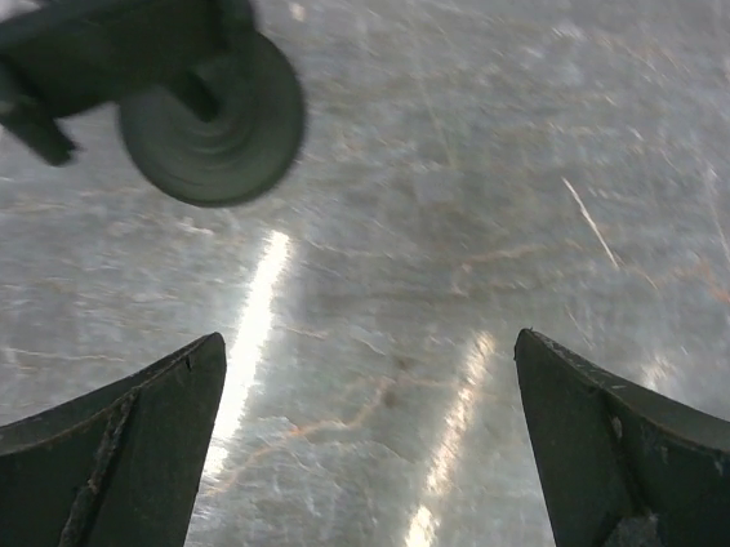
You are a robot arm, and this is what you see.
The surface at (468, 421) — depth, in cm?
I'd estimate 33cm.
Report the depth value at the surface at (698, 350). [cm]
The depth is 34cm.
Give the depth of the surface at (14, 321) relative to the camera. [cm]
Depth: 32cm.
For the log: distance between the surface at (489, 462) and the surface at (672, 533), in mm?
Straight line: 282mm.
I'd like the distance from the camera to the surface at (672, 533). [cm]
It's about 7cm away.
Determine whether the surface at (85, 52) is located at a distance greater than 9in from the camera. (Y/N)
N.
